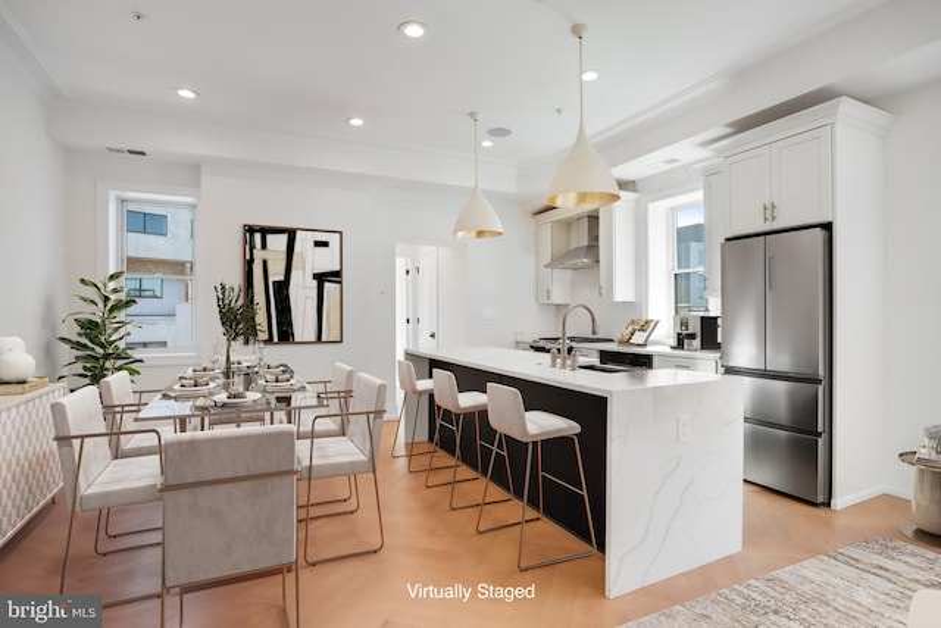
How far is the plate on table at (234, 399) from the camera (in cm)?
258.2
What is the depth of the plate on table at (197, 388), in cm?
294.7
